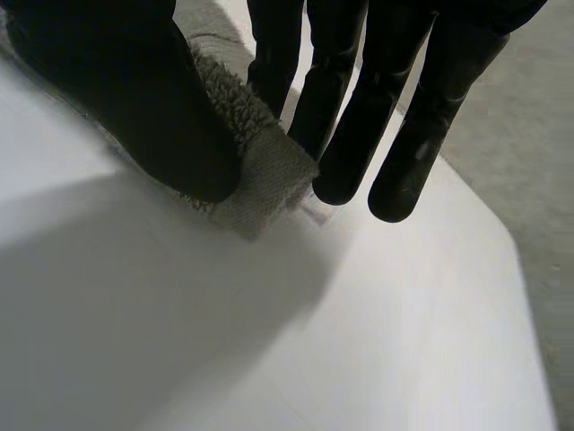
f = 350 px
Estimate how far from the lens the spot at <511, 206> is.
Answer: 55.4 centimetres
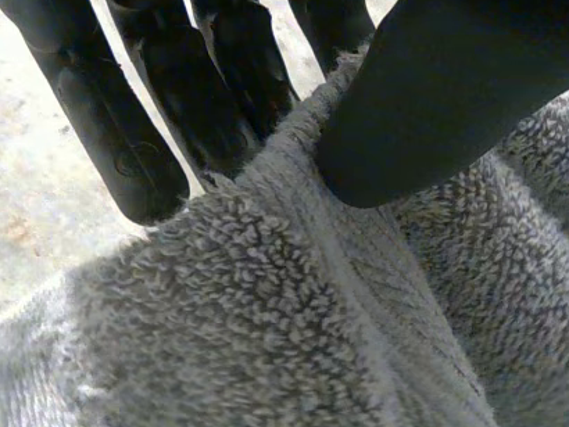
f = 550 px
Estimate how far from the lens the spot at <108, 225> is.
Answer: 69.8 centimetres
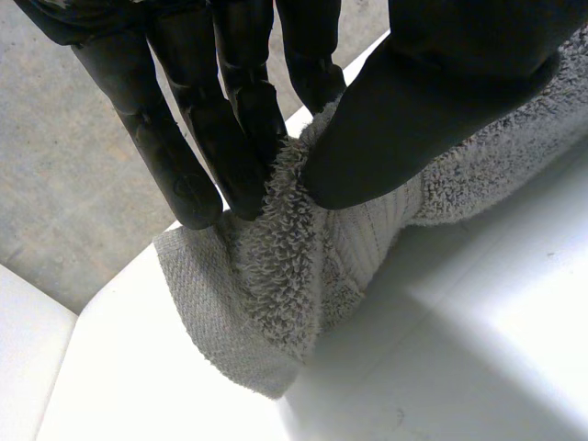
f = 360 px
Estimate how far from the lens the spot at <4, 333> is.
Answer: 46.2 centimetres
